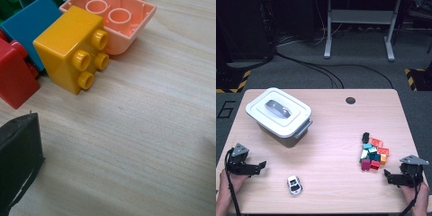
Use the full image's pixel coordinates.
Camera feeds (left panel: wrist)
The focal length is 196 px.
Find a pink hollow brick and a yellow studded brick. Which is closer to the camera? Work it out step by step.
Pink hollow brick: pixel (118, 21), depth ≈ 11.5 cm
Yellow studded brick: pixel (73, 48), depth ≈ 8.8 cm
Compare the depths: 8.8 < 11.5
Closer: yellow studded brick
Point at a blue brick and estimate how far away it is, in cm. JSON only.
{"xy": [30, 21], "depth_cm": 10.2}
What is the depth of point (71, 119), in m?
0.11
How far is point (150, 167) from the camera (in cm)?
9.5
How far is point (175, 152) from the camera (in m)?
0.10
